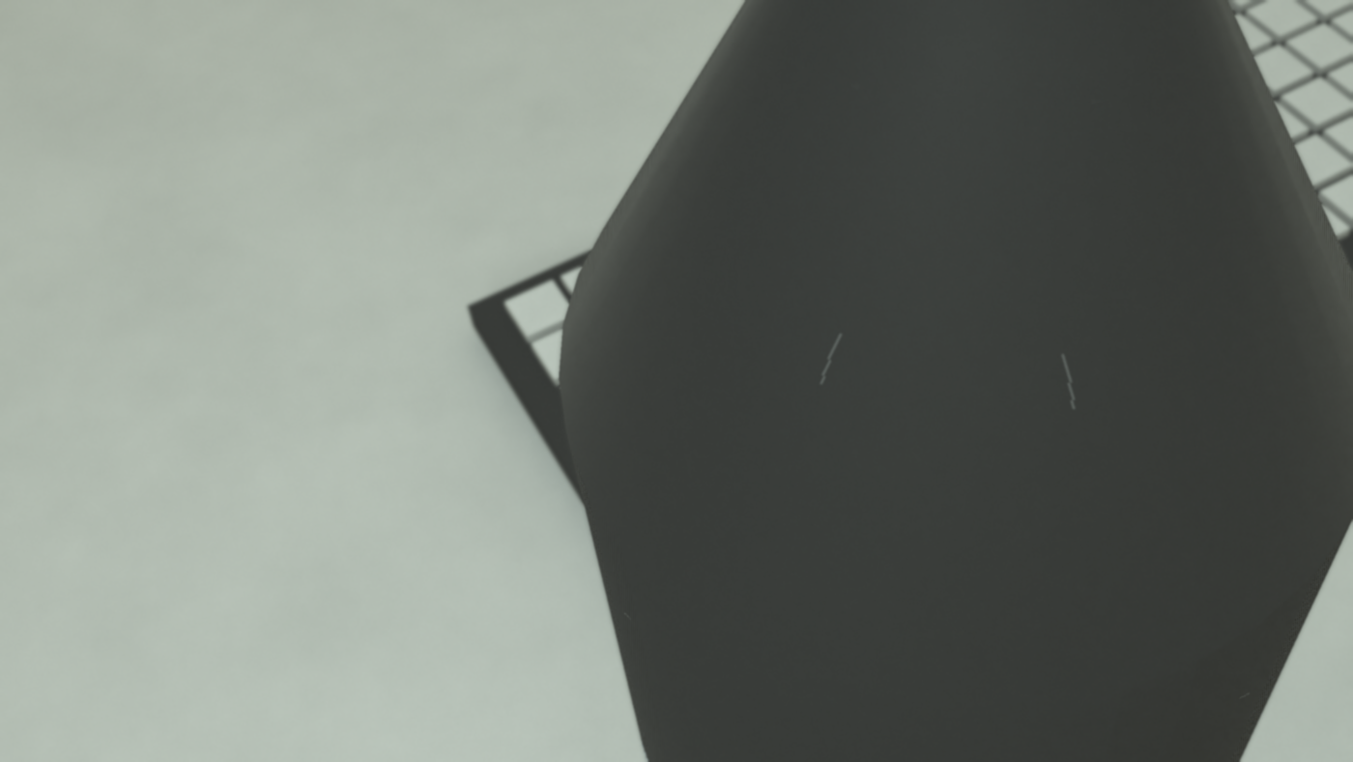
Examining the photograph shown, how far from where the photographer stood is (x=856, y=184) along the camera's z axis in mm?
127

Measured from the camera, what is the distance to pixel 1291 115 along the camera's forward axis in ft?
1.601

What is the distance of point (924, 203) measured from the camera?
0.412 feet

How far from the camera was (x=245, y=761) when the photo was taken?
15.82 inches

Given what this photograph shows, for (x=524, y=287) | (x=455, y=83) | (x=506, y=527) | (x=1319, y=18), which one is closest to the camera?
(x=506, y=527)

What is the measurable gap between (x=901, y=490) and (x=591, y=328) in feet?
0.139

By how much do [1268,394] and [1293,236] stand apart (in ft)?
0.048

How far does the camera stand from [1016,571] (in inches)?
5.43

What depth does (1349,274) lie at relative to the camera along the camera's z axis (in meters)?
0.160

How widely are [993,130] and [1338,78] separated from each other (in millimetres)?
425

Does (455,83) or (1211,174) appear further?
(455,83)

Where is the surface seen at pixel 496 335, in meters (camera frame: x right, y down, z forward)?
(-0.054, -0.014, 0.465)

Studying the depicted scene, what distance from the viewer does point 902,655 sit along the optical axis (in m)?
0.143

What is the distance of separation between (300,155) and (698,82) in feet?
1.366

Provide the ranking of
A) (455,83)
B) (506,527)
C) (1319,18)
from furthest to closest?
(455,83)
(1319,18)
(506,527)

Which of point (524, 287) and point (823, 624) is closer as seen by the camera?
point (823, 624)

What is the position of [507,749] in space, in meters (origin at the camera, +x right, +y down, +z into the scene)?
(-0.043, 0.094, 0.397)

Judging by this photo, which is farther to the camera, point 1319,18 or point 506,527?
point 1319,18

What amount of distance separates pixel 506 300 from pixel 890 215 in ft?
1.159

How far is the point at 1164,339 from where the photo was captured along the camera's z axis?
0.131 metres

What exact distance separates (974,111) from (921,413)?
26 millimetres

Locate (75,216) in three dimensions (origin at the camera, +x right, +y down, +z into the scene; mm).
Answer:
(-206, -56, 533)

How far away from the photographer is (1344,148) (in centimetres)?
47.8
